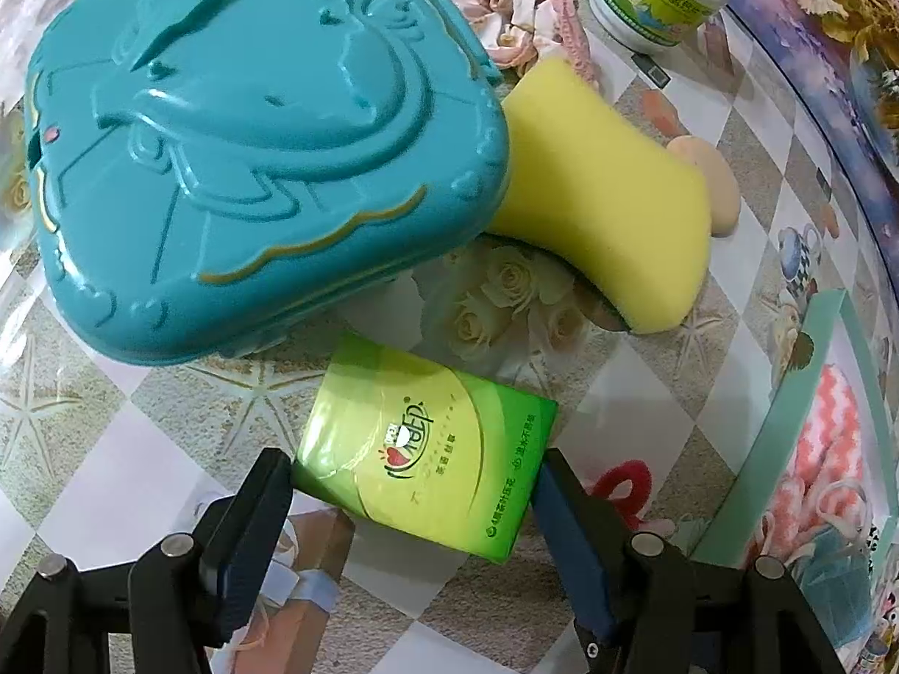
In the camera's view, should the gripper head left or right to get from the yellow sponge to the green tissue pack?

left

If you removed whichever of the yellow sponge or the green tissue pack is further left in the image, which would remain?

the yellow sponge

Suppose the image is cut in two down the middle and only the left piece is saved. Is the part of the teal plastic case at [261, 129] in the saved piece?

yes

Ranking the objects by how close they appear to the image's bottom edge, closest first, does the yellow sponge rank above the green tissue pack?

no

